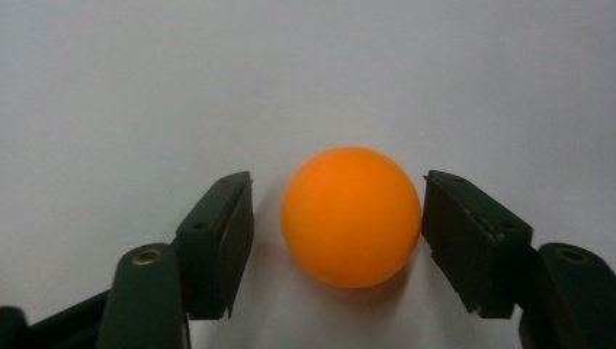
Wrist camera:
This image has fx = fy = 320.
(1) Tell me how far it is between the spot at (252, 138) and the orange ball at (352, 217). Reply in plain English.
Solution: Measured in 3D, the distance from the spot at (252, 138) to the orange ball at (352, 217) is 2.8 in.
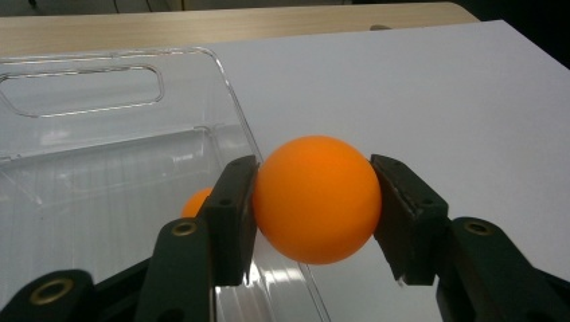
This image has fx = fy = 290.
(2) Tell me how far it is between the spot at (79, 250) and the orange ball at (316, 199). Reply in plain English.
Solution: Measured in 3D, the distance from the spot at (79, 250) to the orange ball at (316, 199) is 7.1 in.
